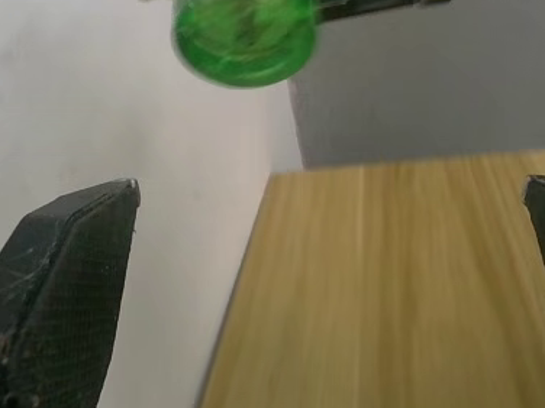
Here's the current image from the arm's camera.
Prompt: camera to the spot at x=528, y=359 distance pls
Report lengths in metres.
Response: I'd say 0.346 metres.

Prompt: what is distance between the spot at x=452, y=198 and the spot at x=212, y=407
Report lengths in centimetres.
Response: Estimated: 26.4 centimetres.

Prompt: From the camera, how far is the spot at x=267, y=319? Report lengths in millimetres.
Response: Depth: 414 millimetres.

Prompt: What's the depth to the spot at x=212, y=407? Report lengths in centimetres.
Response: 36.3 centimetres, roughly.

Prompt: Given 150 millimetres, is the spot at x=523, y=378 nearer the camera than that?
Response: No.

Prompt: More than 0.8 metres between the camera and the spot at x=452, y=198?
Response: No.

